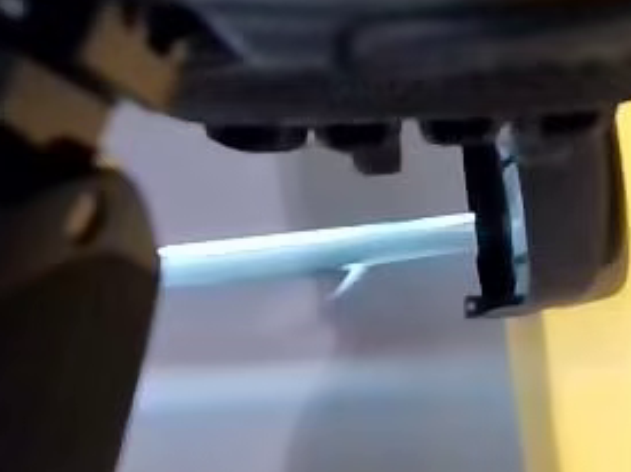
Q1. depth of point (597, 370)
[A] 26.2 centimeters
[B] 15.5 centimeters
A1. A

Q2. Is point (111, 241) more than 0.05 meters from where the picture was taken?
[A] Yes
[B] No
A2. A

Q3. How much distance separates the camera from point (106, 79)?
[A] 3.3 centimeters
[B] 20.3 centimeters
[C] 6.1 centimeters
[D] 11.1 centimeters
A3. C

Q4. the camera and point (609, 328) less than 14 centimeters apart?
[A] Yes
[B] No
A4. B

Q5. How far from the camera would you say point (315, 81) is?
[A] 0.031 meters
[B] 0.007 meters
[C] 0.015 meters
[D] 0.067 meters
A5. D

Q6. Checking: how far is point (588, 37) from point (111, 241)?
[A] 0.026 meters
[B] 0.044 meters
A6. B

